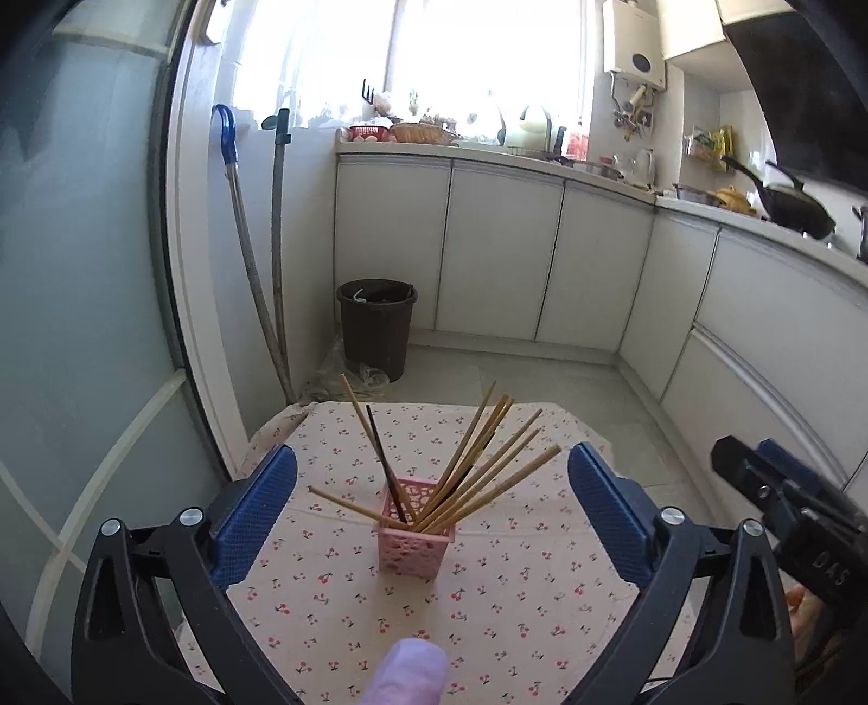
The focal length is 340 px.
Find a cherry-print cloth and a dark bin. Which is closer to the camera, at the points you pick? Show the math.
Cherry-print cloth: at (525, 601), depth ≈ 29.8 cm
Dark bin: at (375, 324), depth ≈ 98.6 cm
Depths: 29.8 < 98.6
Answer: cherry-print cloth
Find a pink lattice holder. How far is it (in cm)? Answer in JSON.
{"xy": [405, 551], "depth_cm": 29.8}
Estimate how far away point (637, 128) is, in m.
1.24
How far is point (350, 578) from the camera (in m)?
0.31
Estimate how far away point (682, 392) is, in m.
0.86
